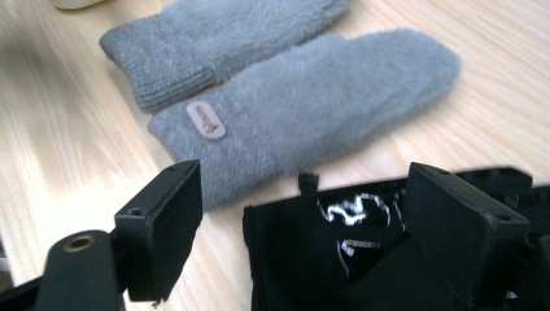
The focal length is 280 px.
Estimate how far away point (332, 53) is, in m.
0.210
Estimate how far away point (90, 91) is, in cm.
23.5
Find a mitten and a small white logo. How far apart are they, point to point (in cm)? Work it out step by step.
Mitten: pixel (315, 100), depth: about 18.8 cm
Small white logo: pixel (203, 115), depth: about 18.2 cm
Gap in the image plane: about 7.5 cm
Depth gap = 18.8 - 18.2 = 0.6 cm
Distance = sqrt(gap in the image plane^2 + depth gap^2) = sqrt(7.5^2 + 0.6^2) = 7.5 cm
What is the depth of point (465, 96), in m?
0.228
